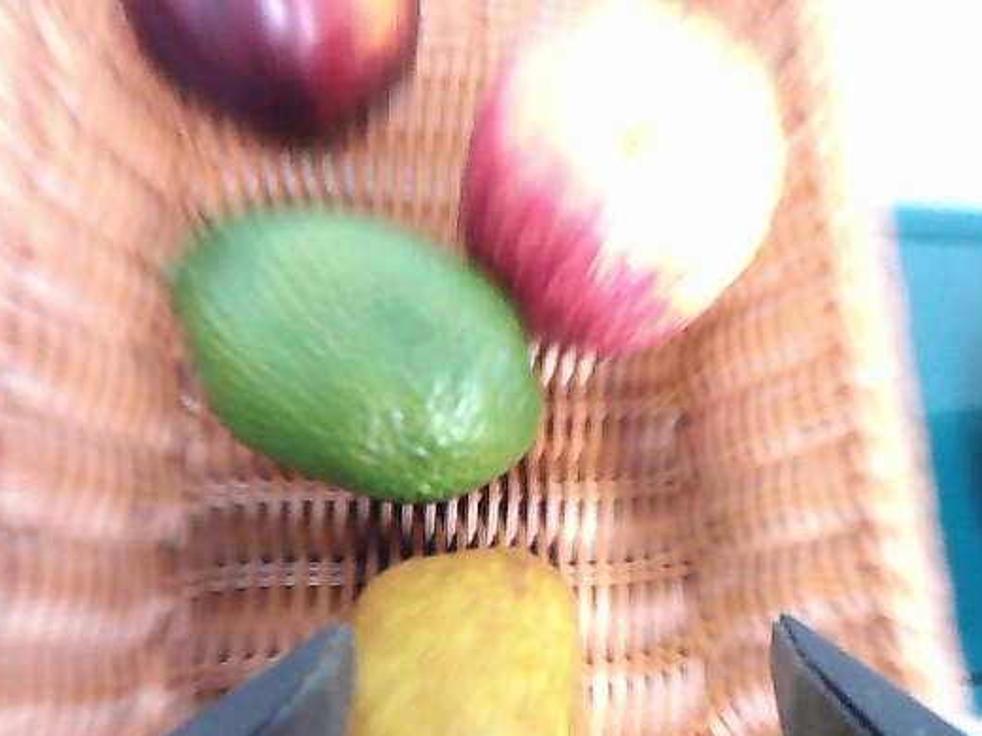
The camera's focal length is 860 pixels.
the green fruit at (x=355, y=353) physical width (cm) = 5.8
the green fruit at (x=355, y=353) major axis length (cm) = 8.5
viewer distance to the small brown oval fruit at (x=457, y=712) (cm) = 16.3
